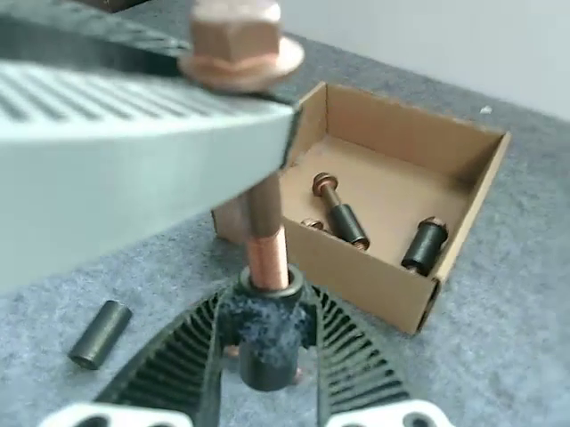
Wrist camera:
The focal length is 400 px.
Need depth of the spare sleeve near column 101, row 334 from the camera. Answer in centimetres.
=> 22.4 centimetres.
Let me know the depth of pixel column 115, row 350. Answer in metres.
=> 0.232 metres.
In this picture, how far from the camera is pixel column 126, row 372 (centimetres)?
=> 8.4 centimetres.
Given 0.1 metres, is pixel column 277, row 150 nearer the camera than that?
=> Yes.
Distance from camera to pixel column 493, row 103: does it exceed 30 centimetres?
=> Yes.
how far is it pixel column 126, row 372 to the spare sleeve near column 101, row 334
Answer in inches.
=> 6.4 inches.
